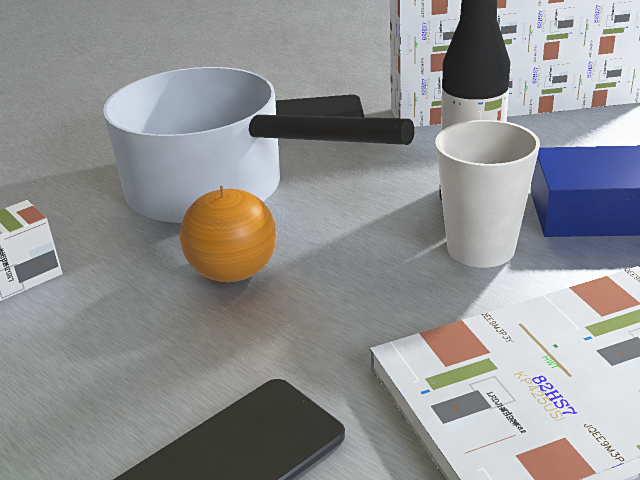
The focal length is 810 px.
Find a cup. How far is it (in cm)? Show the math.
Position in the image: (484, 189)
Endpoints: (459, 261), (493, 120)
Size in pixels = √((493 − 459)² + (261 − 120)²) = 145 px
Physical size ≈ 12.5 cm
Depth = focal length × physical size / size in pixels = 810 × 12.5 / 145 = 69.8 cm
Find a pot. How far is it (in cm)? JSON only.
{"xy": [219, 153], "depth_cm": 75.9}
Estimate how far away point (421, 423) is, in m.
0.528
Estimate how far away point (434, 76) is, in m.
0.912
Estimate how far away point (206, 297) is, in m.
0.690
